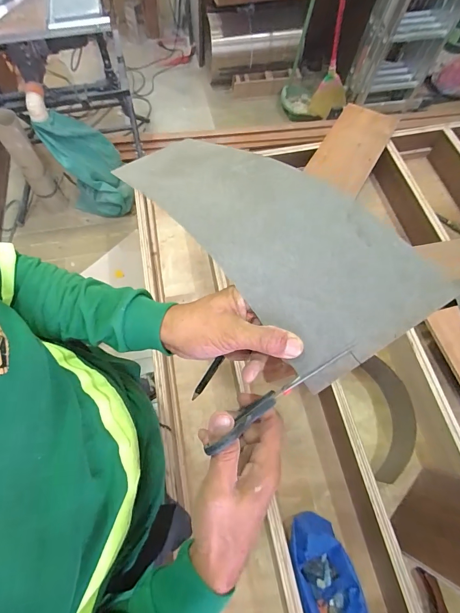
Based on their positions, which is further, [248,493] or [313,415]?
[313,415]

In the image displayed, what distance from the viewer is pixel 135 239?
164.8 cm

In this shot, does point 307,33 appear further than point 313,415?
Yes

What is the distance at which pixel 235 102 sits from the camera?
6.852ft

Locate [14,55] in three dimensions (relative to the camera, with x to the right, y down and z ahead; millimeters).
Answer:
(-778, -904, 1081)

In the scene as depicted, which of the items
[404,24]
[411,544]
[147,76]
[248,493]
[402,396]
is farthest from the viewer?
[147,76]

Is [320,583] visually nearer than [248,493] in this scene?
No

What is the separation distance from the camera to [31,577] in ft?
0.656

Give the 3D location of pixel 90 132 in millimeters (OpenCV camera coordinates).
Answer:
(-636, -789, 1402)

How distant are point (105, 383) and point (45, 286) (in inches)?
5.16

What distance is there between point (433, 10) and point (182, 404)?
6.786 ft

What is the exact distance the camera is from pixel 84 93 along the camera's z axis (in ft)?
4.231

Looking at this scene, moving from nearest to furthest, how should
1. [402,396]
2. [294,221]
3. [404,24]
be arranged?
1. [294,221]
2. [402,396]
3. [404,24]

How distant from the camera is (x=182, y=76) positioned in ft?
7.068

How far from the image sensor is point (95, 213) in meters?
1.711

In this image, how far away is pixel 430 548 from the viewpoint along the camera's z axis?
87.0 cm

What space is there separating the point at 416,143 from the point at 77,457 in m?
1.799

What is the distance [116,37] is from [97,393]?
6.015 ft

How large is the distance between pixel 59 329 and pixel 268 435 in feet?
0.858

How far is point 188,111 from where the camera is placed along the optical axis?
214.1cm

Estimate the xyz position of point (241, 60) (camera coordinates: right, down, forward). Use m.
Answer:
(0.064, -1.514, 1.965)

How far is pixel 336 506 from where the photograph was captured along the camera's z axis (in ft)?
3.414

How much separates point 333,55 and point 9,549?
7.660 ft
